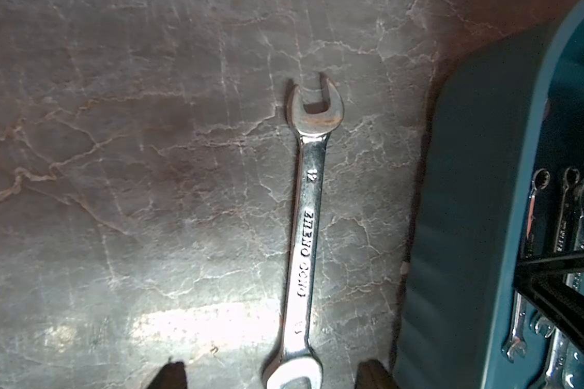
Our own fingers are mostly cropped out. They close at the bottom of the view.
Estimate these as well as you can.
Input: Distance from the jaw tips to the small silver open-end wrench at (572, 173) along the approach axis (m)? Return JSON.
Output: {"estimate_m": 0.124}
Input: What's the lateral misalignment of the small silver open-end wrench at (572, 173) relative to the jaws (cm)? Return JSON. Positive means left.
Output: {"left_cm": -17.9}
